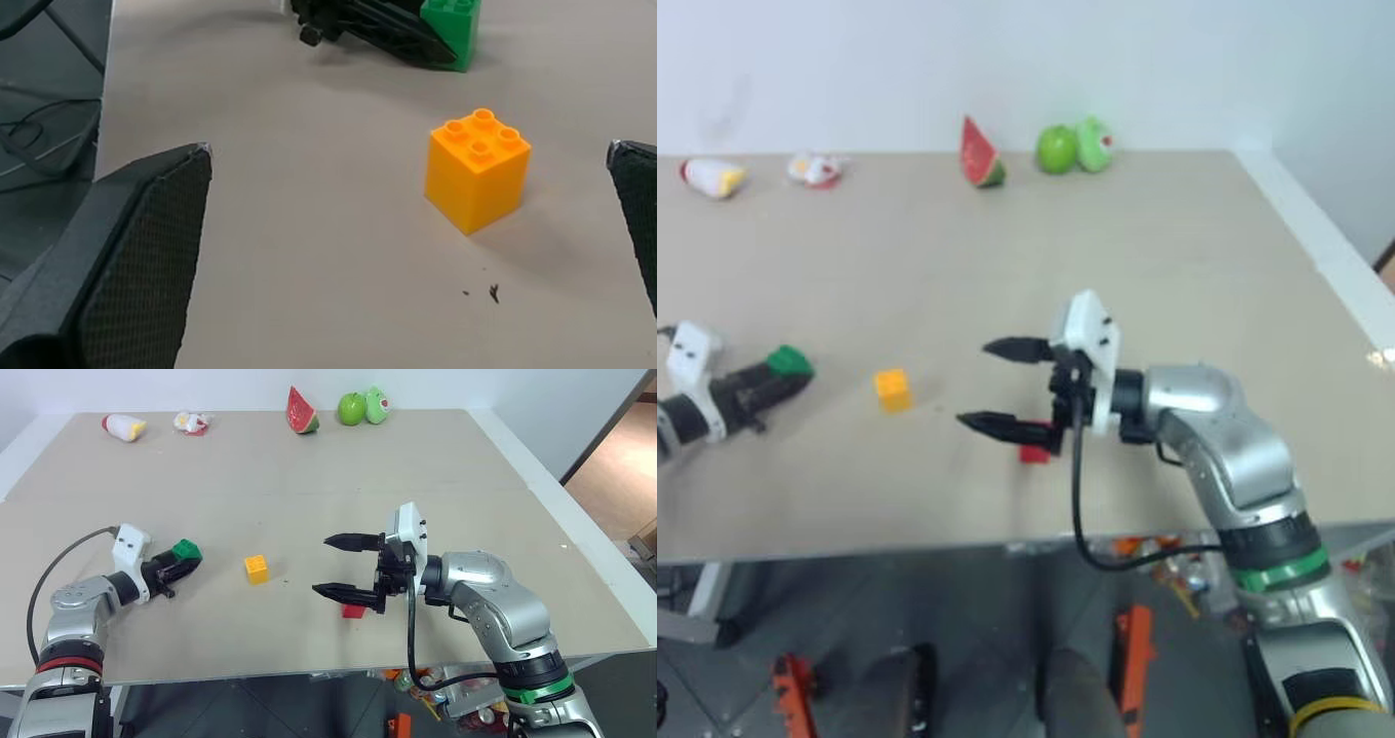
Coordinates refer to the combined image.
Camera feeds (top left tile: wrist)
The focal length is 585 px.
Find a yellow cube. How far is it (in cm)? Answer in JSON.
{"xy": [477, 170], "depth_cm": 22.5}
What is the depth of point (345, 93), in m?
0.331
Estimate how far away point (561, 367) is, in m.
0.195
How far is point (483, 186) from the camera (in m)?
0.231
